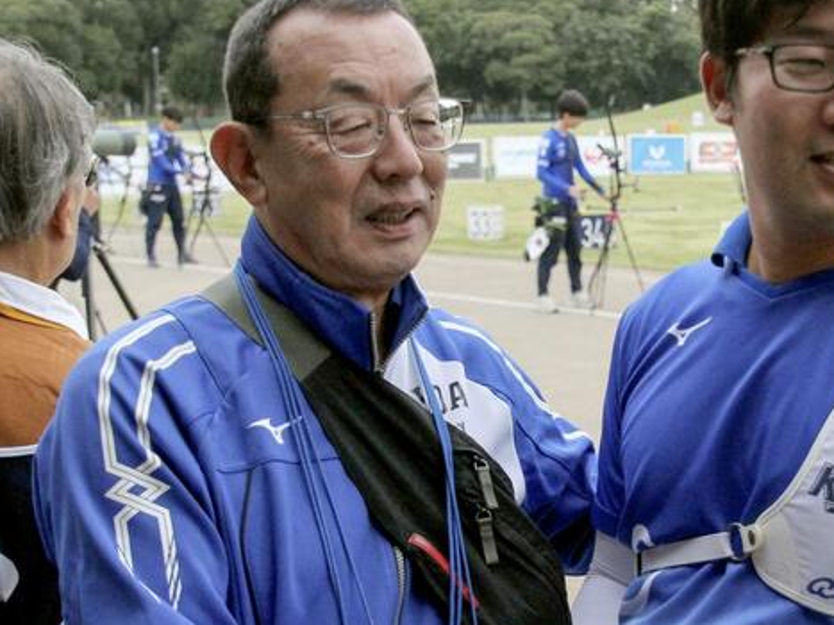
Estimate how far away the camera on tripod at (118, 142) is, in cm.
679.7
